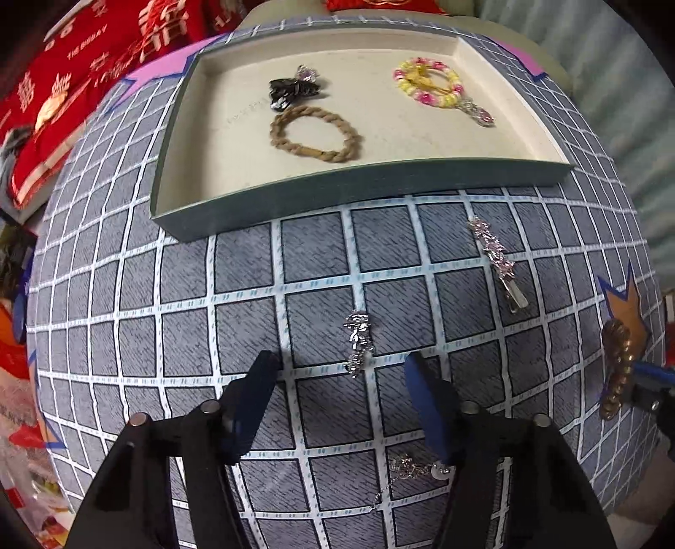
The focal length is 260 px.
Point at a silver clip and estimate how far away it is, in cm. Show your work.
Position in the image: (358, 342)
Edge pixels: (358, 310), (360, 370)
Apparent span = sqrt((360 - 358)**2 + (370 - 310)**2) = 60 px
Real span ~ 2.8 cm
Distance from the camera = focal length * real span / apparent span = 260 * 2.8 / 60 = 12.1 cm
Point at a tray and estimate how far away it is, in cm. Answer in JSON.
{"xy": [358, 181], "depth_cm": 10.5}
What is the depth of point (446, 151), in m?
0.14
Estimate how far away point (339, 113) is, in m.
0.14
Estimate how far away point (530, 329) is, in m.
0.12
